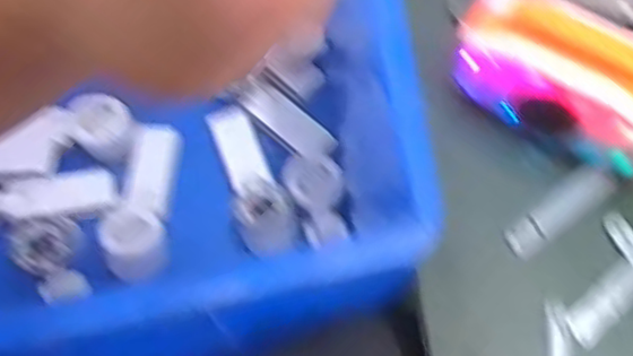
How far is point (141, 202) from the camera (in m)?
0.72
